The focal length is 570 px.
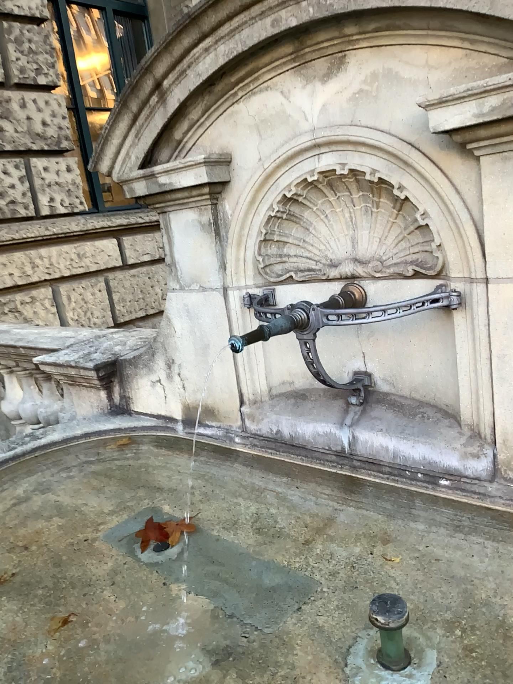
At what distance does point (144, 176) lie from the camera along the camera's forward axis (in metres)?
2.01

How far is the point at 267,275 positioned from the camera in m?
1.96

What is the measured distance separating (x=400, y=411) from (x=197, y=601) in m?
0.81

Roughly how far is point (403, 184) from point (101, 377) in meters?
1.71

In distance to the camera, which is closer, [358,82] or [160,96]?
[358,82]

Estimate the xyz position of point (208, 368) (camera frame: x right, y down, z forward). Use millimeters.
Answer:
(-179, 131, 2170)

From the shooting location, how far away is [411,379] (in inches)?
69.3

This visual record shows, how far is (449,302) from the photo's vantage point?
1.51 metres

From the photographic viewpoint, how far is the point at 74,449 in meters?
2.46

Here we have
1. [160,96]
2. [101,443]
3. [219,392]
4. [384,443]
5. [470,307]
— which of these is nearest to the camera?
[470,307]

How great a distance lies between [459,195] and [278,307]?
0.64 m

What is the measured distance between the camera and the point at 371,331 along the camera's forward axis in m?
1.83

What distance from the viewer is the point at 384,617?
3.90ft

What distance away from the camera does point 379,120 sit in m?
1.51

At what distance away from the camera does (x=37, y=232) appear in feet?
15.0

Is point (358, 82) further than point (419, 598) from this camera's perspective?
Yes

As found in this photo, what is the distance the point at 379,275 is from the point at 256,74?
2.32 feet

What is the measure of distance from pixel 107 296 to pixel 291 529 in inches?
134

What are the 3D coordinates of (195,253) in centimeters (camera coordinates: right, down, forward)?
(-22, -29, 207)

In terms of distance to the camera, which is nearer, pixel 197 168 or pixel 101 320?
pixel 197 168

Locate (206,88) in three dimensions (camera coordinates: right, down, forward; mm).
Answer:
(-158, -784, 1808)

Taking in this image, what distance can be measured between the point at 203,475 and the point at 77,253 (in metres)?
3.11

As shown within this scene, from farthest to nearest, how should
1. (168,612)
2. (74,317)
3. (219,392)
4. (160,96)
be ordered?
(74,317)
(219,392)
(160,96)
(168,612)
